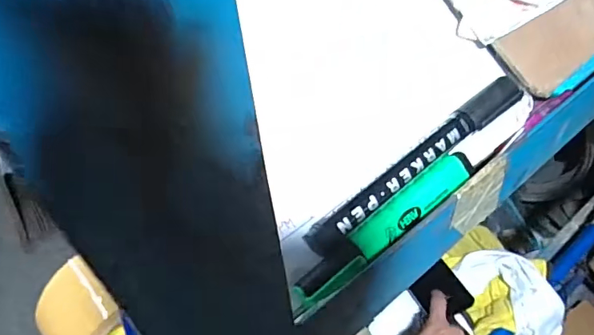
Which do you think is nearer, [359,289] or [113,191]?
[113,191]

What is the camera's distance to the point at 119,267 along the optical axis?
103 millimetres

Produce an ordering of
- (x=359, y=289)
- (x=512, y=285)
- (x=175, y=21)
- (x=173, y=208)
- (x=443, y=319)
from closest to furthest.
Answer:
1. (x=175, y=21)
2. (x=173, y=208)
3. (x=359, y=289)
4. (x=443, y=319)
5. (x=512, y=285)

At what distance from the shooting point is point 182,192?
101mm

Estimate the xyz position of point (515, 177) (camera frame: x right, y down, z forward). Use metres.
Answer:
(0.124, 0.006, 0.277)

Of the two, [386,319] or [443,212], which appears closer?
[443,212]

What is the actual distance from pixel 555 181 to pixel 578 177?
93mm

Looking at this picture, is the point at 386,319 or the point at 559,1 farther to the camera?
the point at 386,319

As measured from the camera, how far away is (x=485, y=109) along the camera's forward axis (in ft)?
0.852

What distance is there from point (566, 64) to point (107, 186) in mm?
295

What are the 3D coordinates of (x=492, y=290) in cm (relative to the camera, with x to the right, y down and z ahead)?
(31.5, 19.8, 78.6)

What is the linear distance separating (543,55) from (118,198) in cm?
28.0

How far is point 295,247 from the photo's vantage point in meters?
0.231

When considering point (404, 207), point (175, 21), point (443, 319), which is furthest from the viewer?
point (443, 319)

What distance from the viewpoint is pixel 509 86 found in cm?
26.7

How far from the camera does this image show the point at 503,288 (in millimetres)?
777

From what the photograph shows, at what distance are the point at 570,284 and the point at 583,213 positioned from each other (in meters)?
0.693

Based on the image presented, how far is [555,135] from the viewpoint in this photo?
0.289 meters

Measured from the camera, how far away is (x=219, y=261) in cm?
12.2

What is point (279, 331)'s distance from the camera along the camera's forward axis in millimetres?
169

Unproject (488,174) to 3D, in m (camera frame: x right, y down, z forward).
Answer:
(0.095, 0.003, 0.242)

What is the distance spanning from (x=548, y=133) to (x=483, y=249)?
56.9cm
